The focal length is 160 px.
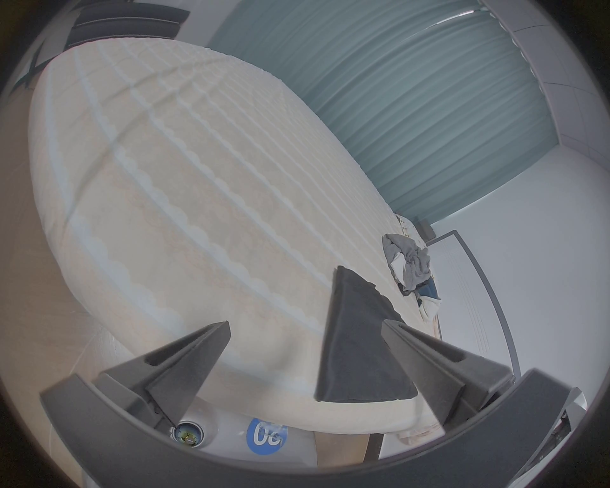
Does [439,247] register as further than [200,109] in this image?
Yes

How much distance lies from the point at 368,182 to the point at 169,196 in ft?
4.082

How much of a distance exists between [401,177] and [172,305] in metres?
1.820

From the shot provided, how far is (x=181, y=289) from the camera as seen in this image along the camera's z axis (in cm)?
11.7

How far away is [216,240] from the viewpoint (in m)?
0.161

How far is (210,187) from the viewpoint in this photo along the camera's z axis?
0.594 feet

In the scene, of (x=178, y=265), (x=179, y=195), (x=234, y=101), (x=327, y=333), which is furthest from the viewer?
(x=234, y=101)

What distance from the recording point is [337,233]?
14.32 inches

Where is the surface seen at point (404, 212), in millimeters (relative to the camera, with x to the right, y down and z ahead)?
(1093, -341, 1591)

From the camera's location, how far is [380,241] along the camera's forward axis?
1.971 feet

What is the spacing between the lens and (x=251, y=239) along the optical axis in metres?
0.196

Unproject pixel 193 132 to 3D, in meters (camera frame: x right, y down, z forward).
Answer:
(-0.168, -0.171, 0.192)

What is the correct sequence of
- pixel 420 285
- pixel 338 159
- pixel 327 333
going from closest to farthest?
pixel 327 333 < pixel 420 285 < pixel 338 159

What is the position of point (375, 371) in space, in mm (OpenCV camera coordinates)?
(117, 209, 215)

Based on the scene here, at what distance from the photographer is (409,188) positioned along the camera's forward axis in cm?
143.5

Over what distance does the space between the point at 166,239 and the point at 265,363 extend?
0.495ft

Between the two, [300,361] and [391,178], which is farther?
[391,178]

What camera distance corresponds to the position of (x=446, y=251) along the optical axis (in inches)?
46.38

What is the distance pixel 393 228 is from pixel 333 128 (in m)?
1.085

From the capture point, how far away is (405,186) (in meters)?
1.438

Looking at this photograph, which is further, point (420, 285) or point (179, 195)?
point (420, 285)

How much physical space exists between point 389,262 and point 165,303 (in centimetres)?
61.1

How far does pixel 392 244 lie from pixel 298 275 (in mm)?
516
